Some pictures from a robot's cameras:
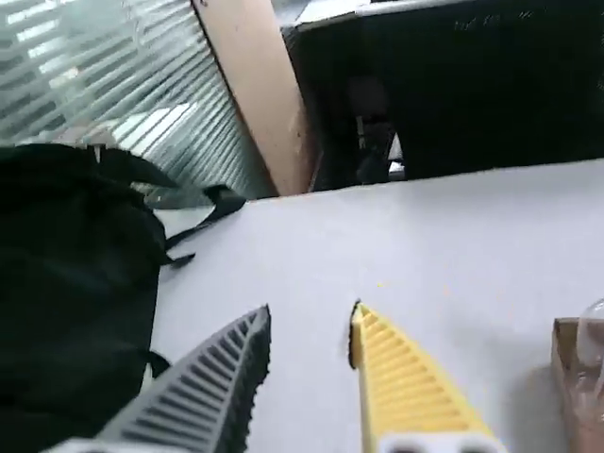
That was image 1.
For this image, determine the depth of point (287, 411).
12.9 inches
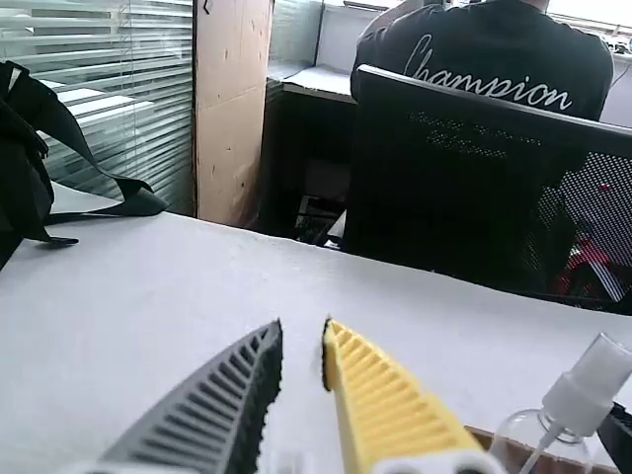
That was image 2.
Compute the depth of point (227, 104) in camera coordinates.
46.7 inches
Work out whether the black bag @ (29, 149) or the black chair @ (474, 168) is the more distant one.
the black chair
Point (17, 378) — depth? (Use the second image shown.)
11.7 inches
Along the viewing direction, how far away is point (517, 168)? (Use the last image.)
20.1 inches
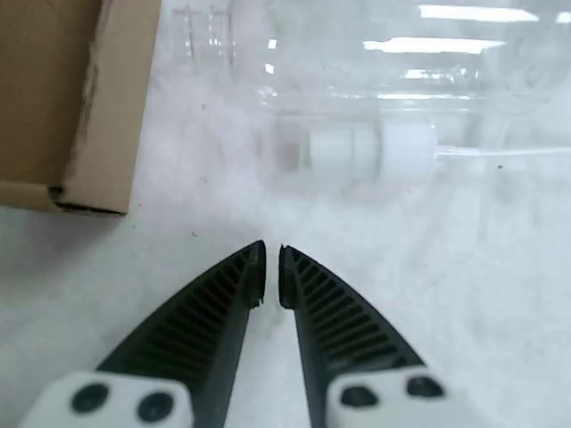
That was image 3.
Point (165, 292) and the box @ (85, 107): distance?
2.8 inches
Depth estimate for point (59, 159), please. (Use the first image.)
17.2 inches
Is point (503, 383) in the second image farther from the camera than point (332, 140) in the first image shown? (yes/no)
no
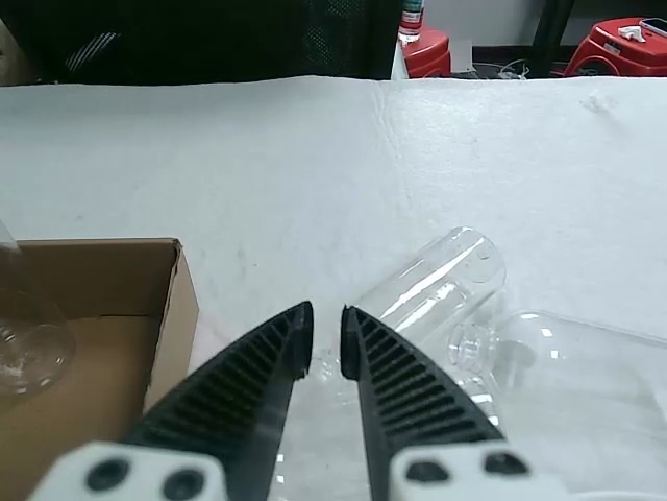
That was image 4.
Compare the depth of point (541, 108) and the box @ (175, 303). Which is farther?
point (541, 108)
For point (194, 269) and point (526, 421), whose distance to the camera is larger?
point (194, 269)
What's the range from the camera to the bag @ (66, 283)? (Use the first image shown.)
15.7 inches
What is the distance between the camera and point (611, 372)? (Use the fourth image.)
9.0 inches
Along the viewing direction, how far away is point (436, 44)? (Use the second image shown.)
32.0 inches
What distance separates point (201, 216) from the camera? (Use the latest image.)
11.6 inches
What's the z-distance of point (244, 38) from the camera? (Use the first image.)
45.5 inches
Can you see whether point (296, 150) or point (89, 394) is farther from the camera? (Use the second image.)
point (296, 150)
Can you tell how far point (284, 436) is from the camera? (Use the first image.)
12.3 inches
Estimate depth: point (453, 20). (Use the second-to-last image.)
6.0 inches
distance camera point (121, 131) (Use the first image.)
29.9 inches
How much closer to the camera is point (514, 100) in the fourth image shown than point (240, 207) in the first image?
7.2 inches
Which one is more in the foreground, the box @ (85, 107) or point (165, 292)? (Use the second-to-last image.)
the box @ (85, 107)
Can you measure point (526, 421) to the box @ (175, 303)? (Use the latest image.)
6.5 inches
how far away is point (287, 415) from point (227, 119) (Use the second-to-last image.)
4.1 inches
